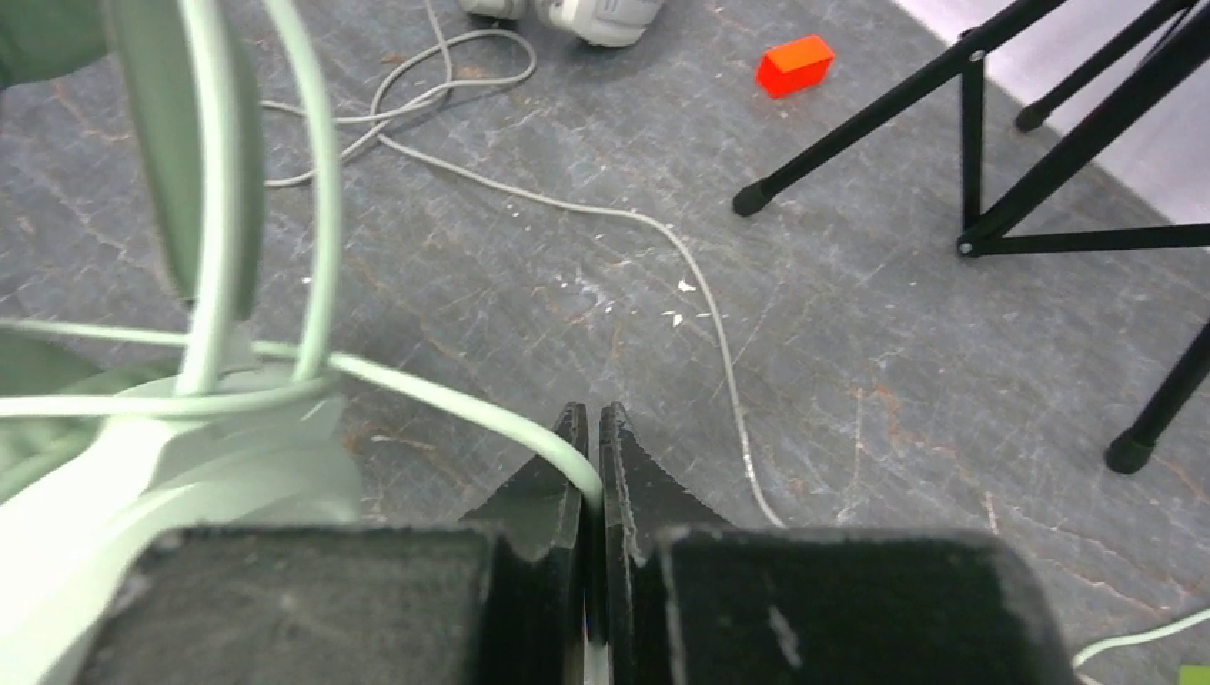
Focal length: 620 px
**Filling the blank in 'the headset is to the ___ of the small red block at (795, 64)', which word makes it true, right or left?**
left

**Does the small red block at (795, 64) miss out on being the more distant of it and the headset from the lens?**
no

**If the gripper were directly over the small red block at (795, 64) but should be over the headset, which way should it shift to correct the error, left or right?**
left

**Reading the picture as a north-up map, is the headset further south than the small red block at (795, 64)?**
yes

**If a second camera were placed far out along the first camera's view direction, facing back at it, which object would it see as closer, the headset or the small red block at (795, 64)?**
the small red block

